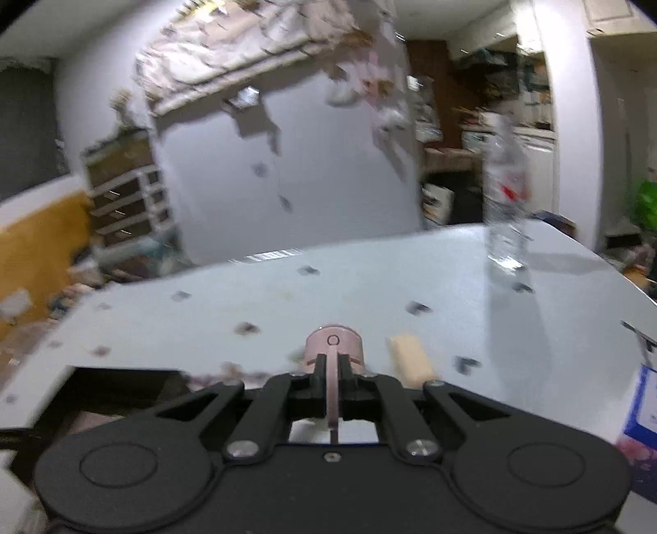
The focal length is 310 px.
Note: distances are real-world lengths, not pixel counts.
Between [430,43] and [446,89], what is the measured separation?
1.906ft

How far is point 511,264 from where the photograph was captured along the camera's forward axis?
1.382ft

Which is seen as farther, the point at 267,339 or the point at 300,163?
the point at 300,163

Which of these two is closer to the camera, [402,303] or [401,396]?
[401,396]

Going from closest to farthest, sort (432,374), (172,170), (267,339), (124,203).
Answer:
1. (432,374)
2. (267,339)
3. (124,203)
4. (172,170)

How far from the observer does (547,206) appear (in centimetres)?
165.9

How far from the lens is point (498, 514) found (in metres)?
0.033

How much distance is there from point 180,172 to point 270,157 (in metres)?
0.431

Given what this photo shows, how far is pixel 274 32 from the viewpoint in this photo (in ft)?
2.928

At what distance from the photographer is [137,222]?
1073 mm

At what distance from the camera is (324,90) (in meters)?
1.051

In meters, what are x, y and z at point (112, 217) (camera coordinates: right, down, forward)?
(-0.971, -0.290, 1.047)

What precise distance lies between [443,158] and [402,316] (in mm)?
978

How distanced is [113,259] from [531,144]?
2.574 m

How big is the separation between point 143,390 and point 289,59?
1.218 m

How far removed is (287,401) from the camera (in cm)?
8.3

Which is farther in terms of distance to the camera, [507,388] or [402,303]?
[402,303]

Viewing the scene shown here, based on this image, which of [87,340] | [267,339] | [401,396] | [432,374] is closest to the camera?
[401,396]

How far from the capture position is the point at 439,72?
2597 mm

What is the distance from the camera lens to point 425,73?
8.616 feet

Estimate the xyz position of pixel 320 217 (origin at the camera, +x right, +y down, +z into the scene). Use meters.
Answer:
(-0.065, -0.289, 1.307)

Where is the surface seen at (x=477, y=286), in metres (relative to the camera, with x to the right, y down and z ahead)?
(0.200, 0.003, 0.398)

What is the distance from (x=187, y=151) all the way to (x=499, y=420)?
144.0 centimetres
